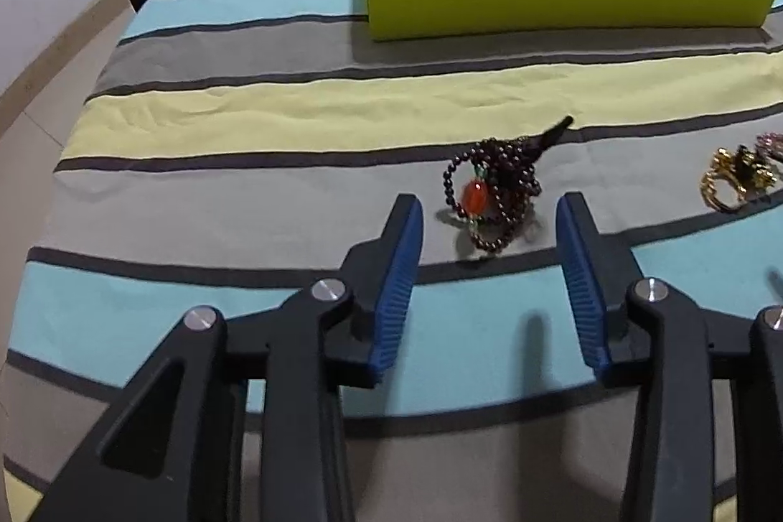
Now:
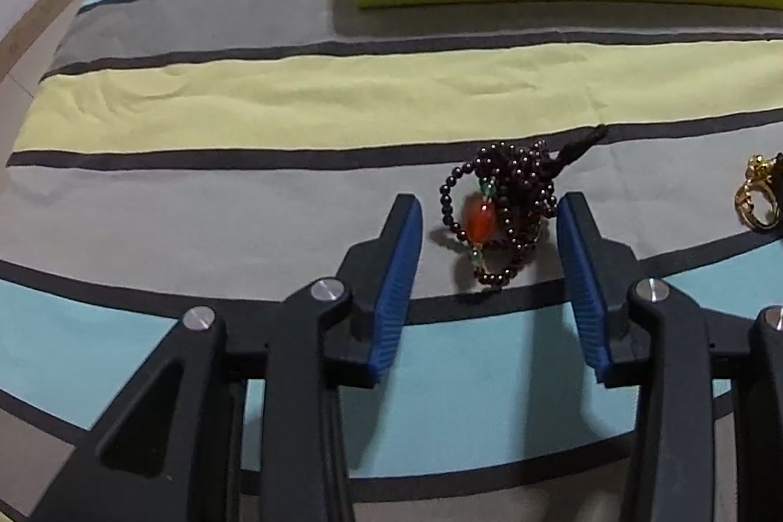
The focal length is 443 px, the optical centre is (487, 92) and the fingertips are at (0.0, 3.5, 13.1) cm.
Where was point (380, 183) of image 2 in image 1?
[394, 175]
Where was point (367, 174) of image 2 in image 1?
[383, 169]
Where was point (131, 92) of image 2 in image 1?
[177, 109]
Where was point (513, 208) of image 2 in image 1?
[502, 189]
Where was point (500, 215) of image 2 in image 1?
[491, 193]
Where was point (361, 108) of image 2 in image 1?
[377, 119]
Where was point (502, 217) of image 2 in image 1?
[493, 196]
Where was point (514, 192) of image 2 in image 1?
[501, 174]
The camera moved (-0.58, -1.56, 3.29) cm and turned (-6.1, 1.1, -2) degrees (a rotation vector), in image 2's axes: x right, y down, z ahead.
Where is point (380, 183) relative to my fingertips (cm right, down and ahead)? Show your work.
Same point in image 1: (394, 175)
Lens distortion: small
Without the rotation = (394, 175) rotated by (6.1, -1.1, 2) degrees = (384, 124)
Disparity in y = 124 - 183 = -59 px
Pixels from centre = 124 - 92 = 32 px
Depth = (focal length * move down - pixels from centre * move ahead) / disparity = (443 * (-1.56) - 32 * 3.29) / (-59) = (-691.08 - 105.28) / (-59) = -796.36 / (-59) = 13.5 cm
Right of the camera: about -3.4 cm
Down from the camera: about 2.9 cm
Offset = (right, down, depth) - fingertips = (-3.4, 2.9, 13.5) - (0.0, 3.5, 13.1) = (-3.4, -0.6, 0.4) cm
Between the fingers? maybe
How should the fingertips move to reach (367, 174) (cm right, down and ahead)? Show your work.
Same point in image 1: (383, 169)
Lens distortion: small
Without the rotation = (383, 169) rotated by (6.1, -1.1, 2) degrees = (374, 118)
Disparity in y = 118 - 174 = -56 px
Pixels from centre = 118 - 92 = 26 px
Depth = (focal length * move down - pixels from centre * move ahead) / disparity = (443 * (-1.56) - 26 * 3.29) / (-56) = (-691.08 - 85.54) / (-56) = -776.62 / (-56) = 13.9 cm
Right of the camera: about -3.9 cm
Down from the camera: about 2.7 cm
Offset = (right, down, depth) - fingertips = (-3.9, 2.7, 13.9) - (0.0, 3.5, 13.1) = (-3.9, -0.8, 0.8) cm
Between the fingers? maybe
